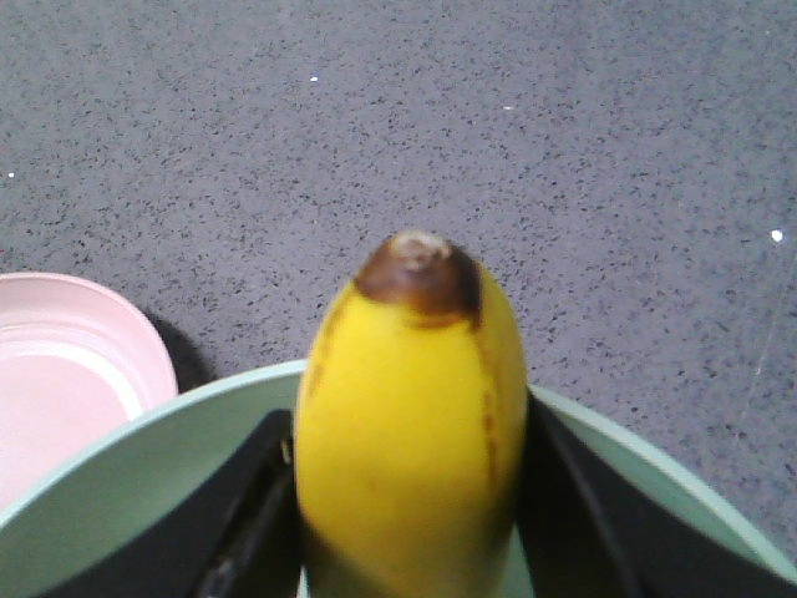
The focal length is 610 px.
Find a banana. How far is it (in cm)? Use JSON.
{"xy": [411, 411], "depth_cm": 7.9}
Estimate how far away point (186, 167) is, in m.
0.357
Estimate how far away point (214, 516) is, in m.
0.077
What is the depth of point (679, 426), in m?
0.232
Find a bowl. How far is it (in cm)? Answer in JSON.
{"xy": [137, 474], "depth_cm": 15.1}
